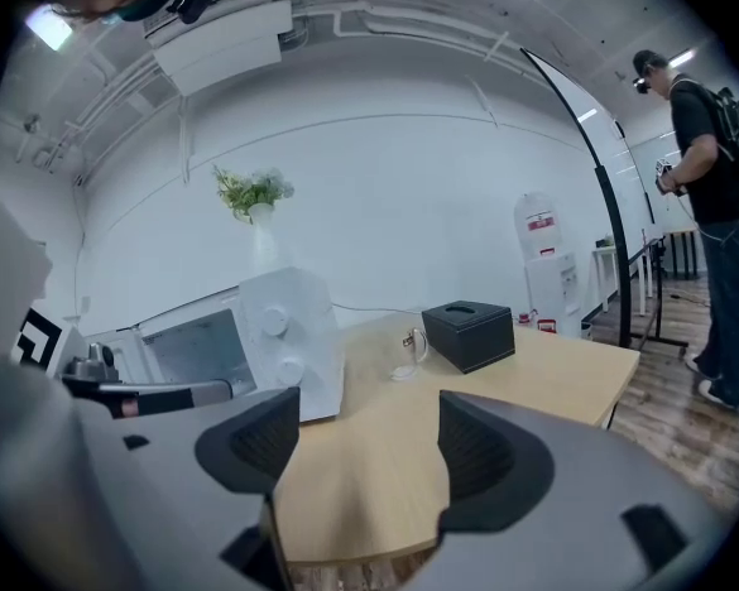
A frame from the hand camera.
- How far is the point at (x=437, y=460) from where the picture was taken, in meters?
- 0.166 meters
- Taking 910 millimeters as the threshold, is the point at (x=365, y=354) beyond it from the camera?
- no
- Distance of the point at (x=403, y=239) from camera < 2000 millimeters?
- yes
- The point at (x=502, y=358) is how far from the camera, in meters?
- 0.322 meters
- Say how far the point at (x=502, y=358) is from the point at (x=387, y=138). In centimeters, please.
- 148.8 centimeters
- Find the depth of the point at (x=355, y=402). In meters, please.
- 0.325 meters
